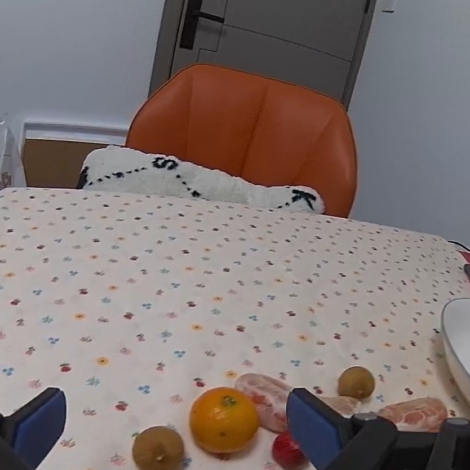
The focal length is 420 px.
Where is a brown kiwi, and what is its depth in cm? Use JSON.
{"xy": [158, 451], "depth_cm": 20.2}
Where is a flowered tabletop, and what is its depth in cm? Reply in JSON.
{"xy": [160, 285], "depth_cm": 36.0}
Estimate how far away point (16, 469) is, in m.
0.07
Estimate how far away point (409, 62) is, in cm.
122.8
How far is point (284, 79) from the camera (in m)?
1.56
